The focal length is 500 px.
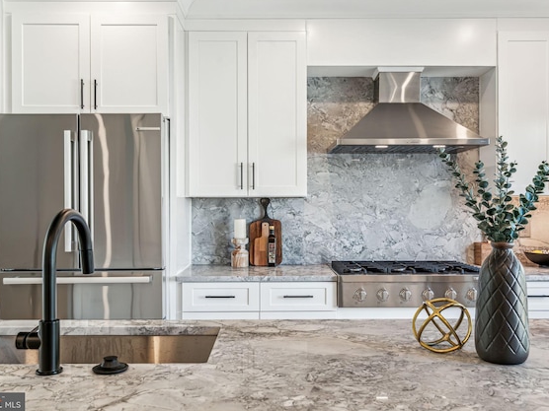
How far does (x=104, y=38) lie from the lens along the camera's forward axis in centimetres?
280

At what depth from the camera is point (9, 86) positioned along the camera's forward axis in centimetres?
280

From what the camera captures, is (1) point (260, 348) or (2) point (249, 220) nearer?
(1) point (260, 348)

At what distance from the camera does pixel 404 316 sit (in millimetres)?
2899

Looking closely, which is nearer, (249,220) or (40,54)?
(40,54)

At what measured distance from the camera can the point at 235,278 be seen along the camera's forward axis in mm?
2893

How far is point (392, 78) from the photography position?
3.25 m

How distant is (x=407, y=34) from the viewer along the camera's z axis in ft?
10.3

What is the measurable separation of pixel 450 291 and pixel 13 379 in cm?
239

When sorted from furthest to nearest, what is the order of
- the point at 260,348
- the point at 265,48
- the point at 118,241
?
the point at 265,48
the point at 118,241
the point at 260,348

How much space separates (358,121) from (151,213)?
59.5 inches

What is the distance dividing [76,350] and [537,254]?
9.24ft

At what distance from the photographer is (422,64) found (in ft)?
10.4

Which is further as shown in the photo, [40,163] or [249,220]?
[249,220]

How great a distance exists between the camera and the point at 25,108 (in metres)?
2.79

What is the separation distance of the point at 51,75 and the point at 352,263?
7.14 feet

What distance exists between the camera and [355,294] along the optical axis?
9.42 feet

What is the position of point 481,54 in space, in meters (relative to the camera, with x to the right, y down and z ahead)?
(1.30, -0.95, 3.15)

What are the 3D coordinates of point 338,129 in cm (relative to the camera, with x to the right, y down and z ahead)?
(44, -53, 349)

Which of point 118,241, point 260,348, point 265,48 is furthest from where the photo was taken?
point 265,48

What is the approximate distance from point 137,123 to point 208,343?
4.86ft

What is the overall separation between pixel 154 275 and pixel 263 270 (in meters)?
0.76

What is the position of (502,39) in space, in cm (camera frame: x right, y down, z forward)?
(143, -104, 314)
